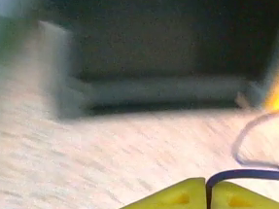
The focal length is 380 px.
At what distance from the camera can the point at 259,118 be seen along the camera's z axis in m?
0.253

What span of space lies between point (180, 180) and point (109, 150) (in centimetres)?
4.8

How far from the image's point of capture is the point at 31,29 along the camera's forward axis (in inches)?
9.04

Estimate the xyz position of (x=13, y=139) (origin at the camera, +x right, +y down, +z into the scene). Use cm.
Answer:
(-6.8, 1.8, 22.6)

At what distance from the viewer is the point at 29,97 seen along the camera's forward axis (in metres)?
0.228

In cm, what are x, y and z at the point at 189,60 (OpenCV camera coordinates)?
(3.3, -2.8, 24.3)

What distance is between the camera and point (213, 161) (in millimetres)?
246

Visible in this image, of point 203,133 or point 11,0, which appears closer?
point 11,0

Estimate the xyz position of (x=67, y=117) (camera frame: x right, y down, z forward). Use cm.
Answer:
(-3.5, 0.6, 19.8)

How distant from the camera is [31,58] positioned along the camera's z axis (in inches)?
9.02

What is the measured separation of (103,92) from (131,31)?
2.35 inches

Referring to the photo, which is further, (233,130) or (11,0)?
(233,130)

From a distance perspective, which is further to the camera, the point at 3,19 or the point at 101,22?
the point at 101,22

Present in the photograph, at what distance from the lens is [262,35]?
198 millimetres

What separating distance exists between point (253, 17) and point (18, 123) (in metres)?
0.146

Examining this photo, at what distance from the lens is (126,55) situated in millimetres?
236

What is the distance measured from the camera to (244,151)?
250 millimetres

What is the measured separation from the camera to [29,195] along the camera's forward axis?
0.226 meters

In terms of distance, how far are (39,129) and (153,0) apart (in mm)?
103

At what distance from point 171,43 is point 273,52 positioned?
73 millimetres

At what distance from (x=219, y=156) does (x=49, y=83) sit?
0.376 ft
